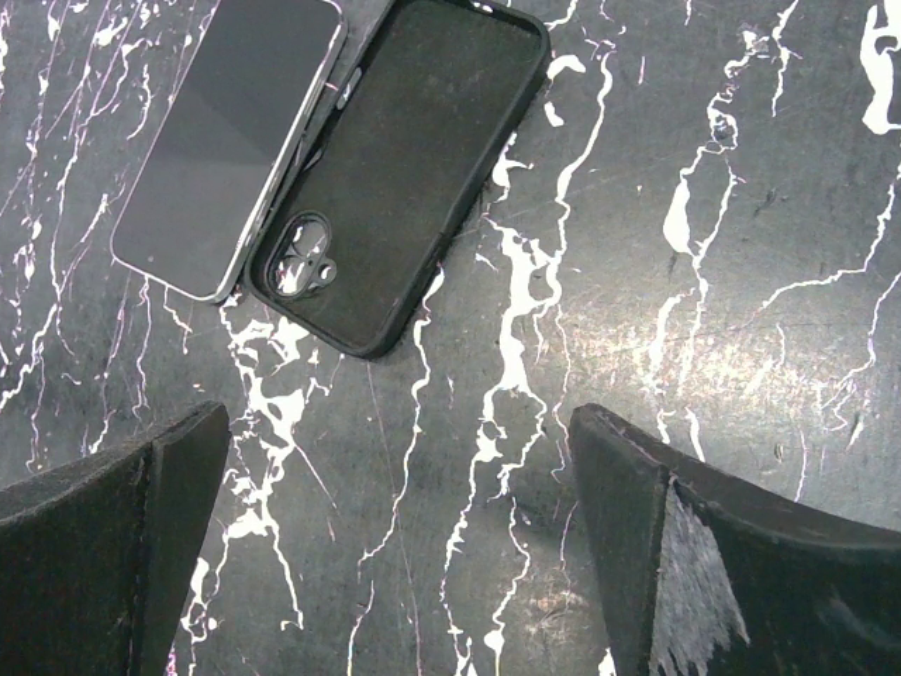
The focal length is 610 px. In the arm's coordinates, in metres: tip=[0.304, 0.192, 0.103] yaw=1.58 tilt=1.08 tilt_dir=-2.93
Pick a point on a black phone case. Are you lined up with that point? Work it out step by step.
Black phone case: at (449, 71)
Spot straight below the gripper: (485, 427)
Gap right in the picture ~ -0.009 m
Gap up in the picture ~ 0.145 m
Picture right, in the arm's axes = (cos(yaw), sin(yaw)) = (cos(1.58), sin(1.58)) = (-0.009, 1.000)
Picture up, in the arm's axes = (-sin(yaw), cos(yaw)) = (-1.000, -0.009)
Move = gap right * picture right + gap up * picture up = -0.009 * (-0.009, 1.000) + 0.145 * (-1.000, -0.009) = (-0.145, -0.010) m
Target = tip + move = (0.304, 0.192) + (-0.145, -0.010) = (0.159, 0.182) m
Length of the move = sqrt((-0.145)**2 + (-0.010)**2) = 0.145 m
Lined up (within 0.02 m)? 0.145 >= 0.02, so no
